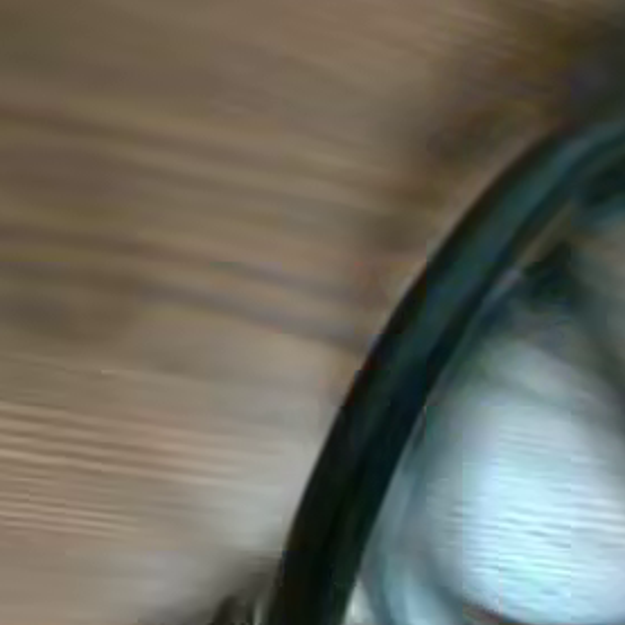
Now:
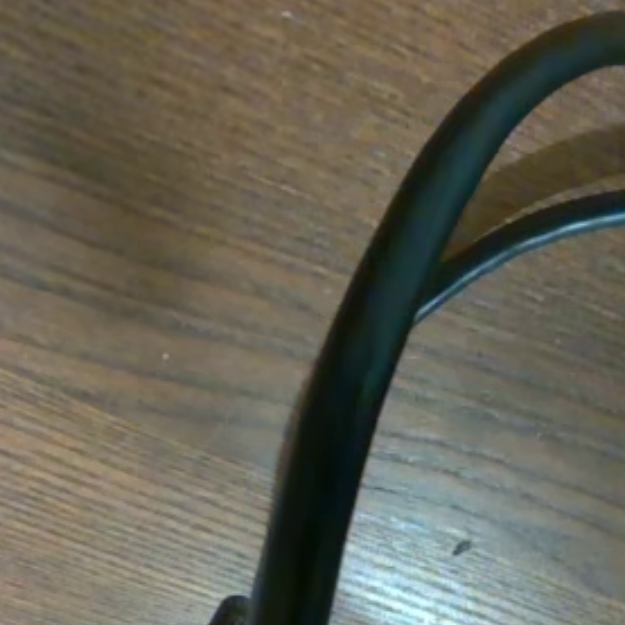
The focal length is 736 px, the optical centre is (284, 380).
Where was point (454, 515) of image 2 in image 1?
out of view
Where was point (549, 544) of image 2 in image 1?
[54, 323]
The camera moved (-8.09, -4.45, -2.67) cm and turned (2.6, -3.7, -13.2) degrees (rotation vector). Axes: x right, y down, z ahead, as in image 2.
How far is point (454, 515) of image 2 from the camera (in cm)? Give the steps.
In image 1: out of view, so can't triangulate
Depth by eye ≈ 14.4 cm
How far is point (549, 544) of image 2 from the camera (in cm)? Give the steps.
In image 1: (54, 323)
Lens distortion: small
Without the rotation = (54, 323) rotated by (-2.6, 3.7, 13.2) degrees = (120, 312)
Parallax in x = 120 - 549 = -429 px
Pixels from centre = 120 - 284 = -164 px
Depth = (focal length · move right - pixels from centre · move ahead) / parallax = (736 · (-8.09) - (-164) · (-2.67)) / (-429) = (-5954.24 - 437.88) / (-429) = -6392.12 / (-429) = 14.9 cm
